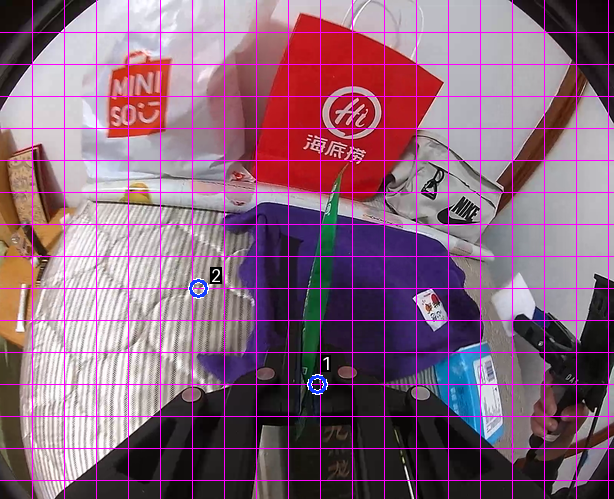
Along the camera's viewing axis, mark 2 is 9.3 inches out.
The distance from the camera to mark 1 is 2.8 inches.
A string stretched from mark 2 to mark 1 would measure 8.0 inches.
